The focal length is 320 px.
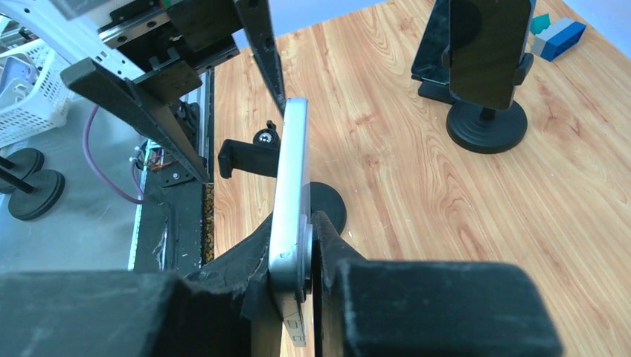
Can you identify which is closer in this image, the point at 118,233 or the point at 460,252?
the point at 460,252

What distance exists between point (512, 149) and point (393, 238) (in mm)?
224

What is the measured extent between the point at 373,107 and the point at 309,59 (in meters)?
0.202

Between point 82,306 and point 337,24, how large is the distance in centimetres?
77.9

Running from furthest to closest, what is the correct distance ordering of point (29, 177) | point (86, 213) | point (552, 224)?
point (29, 177), point (86, 213), point (552, 224)

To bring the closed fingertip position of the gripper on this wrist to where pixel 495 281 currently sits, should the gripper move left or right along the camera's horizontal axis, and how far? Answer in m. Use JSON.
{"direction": "right", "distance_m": 0.025}

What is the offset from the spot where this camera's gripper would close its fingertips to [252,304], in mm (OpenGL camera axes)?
(-7, -9, 83)

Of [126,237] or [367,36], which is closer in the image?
[126,237]

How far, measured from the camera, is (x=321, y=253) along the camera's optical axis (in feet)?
0.296

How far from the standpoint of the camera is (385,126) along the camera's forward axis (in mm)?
544

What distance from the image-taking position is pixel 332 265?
8.0 cm

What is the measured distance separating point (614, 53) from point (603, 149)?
0.642ft

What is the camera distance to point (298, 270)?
83 millimetres

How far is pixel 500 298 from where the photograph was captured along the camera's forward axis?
32 mm

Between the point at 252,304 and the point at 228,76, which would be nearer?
the point at 252,304

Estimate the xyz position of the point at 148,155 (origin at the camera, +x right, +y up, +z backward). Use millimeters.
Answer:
(-330, 42, -639)

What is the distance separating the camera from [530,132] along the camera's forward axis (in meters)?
0.473

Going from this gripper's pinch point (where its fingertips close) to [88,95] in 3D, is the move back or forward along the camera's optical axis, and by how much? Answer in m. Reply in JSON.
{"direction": "forward", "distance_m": 0.044}

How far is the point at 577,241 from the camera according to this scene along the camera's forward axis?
1.266 ft

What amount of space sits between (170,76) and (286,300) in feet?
0.700

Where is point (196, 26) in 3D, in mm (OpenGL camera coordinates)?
(-76, 98, -207)

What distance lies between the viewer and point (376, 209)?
470mm

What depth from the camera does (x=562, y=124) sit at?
0.468 m

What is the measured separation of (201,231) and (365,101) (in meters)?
0.365

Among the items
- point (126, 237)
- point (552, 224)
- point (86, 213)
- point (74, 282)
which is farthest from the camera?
point (86, 213)

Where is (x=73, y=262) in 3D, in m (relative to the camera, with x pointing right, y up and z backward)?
(-0.414, -0.149, -0.547)

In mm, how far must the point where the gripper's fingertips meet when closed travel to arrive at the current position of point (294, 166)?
57
